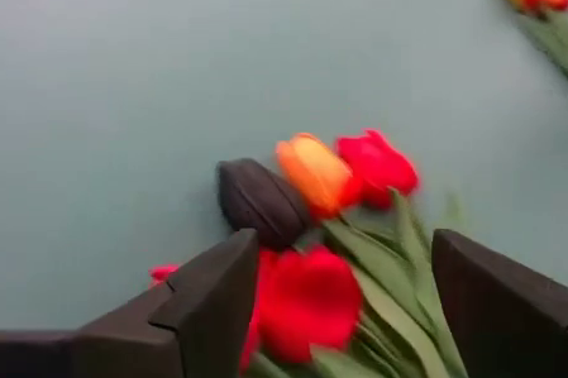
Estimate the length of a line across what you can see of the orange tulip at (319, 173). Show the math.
Actual size ≈ 4.1 cm
Opposite edges: (292, 137), (344, 206)
Size in the image = √((344 − 292)² + (206 − 137)²) = 86 px
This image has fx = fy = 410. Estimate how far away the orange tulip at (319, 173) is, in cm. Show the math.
Distance = focal length × actual size / size in the image = 410 × 4.1 / 86 = 19.5 cm
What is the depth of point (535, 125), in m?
0.320
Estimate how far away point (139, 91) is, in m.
0.198
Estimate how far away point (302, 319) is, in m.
0.158
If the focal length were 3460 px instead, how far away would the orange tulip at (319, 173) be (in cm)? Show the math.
Distance = focal length × actual size / size in the image = 3460 × 4.1 / 86 = 165.0 cm
